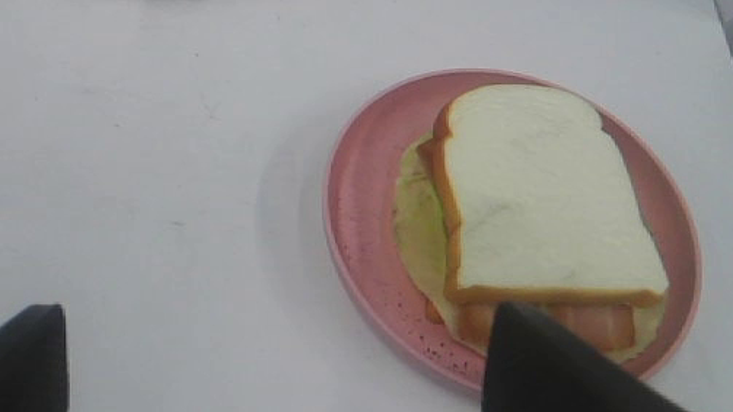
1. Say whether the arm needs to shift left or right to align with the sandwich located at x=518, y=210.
right
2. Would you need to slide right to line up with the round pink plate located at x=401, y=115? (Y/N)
Y
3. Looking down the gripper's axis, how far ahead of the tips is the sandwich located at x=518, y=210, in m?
~0.249 metres
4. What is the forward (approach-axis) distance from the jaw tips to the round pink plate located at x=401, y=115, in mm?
~336 millimetres
